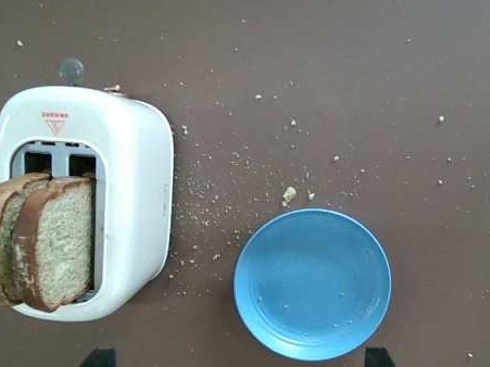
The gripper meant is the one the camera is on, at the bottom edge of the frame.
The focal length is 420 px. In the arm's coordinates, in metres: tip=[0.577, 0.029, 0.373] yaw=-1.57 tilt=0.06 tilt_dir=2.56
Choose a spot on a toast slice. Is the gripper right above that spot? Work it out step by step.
Toast slice: pixel (0, 203)
Where the gripper would land: (270, 206)
Gap right in the picture ≈ -0.199 m
Gap up in the picture ≈ 0.040 m
Picture right, in the arm's axes = (cos(yaw), sin(yaw)) = (cos(-1.57), sin(-1.57)) = (0.001, -1.000)
Picture up, in the arm's axes = (-sin(yaw), cos(yaw)) = (1.000, 0.001)
Move = gap right × picture right + gap up × picture up = -0.199 × (0.001, -1.000) + 0.040 × (1.000, 0.001) = (0.040, 0.199) m
Goal = tip + move = (0.577, 0.029) + (0.040, 0.199) = (0.617, 0.228) m
Distance to move = √(0.040² + 0.199²) = 0.203 m
Lined up (within 0.02 m)? 0.203 ≥ 0.02, so no
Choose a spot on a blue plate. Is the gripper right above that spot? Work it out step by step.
Blue plate: pixel (312, 279)
Where the gripper would land: (270, 206)
Gap right in the picture ≈ 0.054 m
Gap up in the picture ≈ -0.096 m
Picture right, in the arm's axes = (cos(yaw), sin(yaw)) = (cos(-1.57), sin(-1.57)) = (0.001, -1.000)
Picture up, in the arm's axes = (-sin(yaw), cos(yaw)) = (1.000, 0.001)
Move = gap right × picture right + gap up × picture up = 0.054 × (0.001, -1.000) + (-0.096) × (1.000, 0.001) = (-0.096, -0.054) m
Goal = tip + move = (0.577, 0.029) + (-0.096, -0.054) = (0.481, -0.025) m
Distance to move = √((-0.096)² + (-0.054)²) = 0.110 m
Lined up (within 0.02 m)? 0.110 ≥ 0.02, so no
